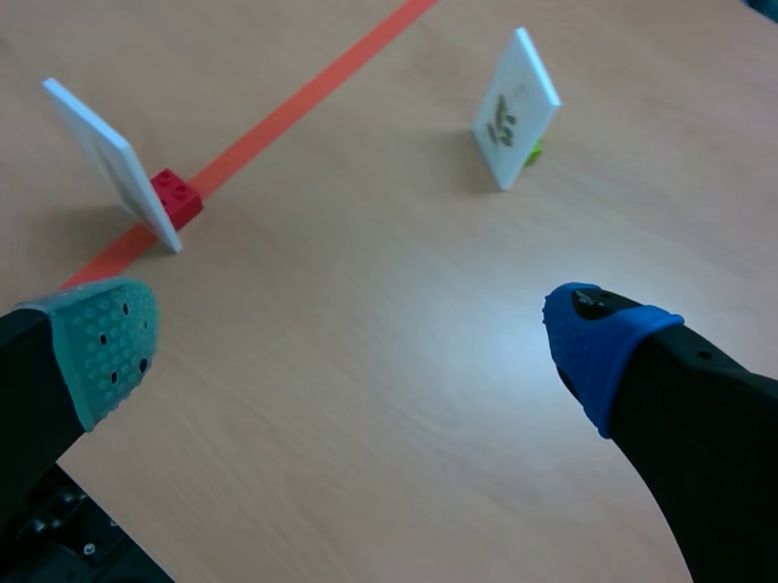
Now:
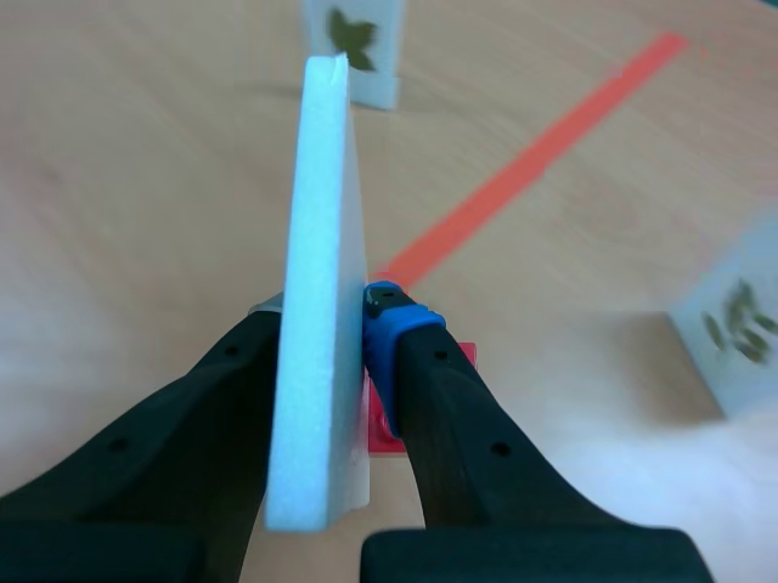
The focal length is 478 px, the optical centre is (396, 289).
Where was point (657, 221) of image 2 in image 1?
[474, 71]
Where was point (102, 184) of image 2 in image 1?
[41, 40]
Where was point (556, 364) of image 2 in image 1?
[398, 163]
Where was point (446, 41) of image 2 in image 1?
out of view
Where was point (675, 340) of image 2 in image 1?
[476, 147]
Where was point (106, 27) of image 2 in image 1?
out of view
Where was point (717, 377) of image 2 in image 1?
[495, 164]
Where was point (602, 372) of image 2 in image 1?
[427, 167]
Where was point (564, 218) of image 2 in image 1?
[410, 68]
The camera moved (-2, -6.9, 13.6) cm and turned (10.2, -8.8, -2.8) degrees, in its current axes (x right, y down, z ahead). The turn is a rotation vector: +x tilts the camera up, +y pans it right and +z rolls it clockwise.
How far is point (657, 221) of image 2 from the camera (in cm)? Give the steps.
In image 1: (474, 71)
Lens distortion: small
Without the rotation = (474, 71) rotated by (-10.2, 8.8, 2.8) degrees = (553, 167)
Parallax in x = 553 - 657 = -104 px
Pixels from centre = 553 - 396 = 157 px
Depth = (focal length * move right - pixels from centre * move ahead) / parallax = (478 * (-2) - 157 * 13.6) / (-104) = (-956 - 2135.2) / (-104) = -3091.2 / (-104) = 29.7 cm
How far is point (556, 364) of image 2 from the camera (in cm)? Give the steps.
In image 1: (398, 163)
Lens distortion: small
Without the rotation = (398, 163) rotated by (-10.2, 8.8, 2.8) degrees = (475, 252)
Parallax in y = 252 - 364 = -112 px
Pixels from centre = 252 - 289 = -37 px
Depth = (focal length * move down - pixels from centre * move ahead) / parallax = (478 * (-6.9) - (-37) * 13.6) / (-112) = (-3298.2 - (-503.2)) / (-112) = -2795 / (-112) = 25.0 cm
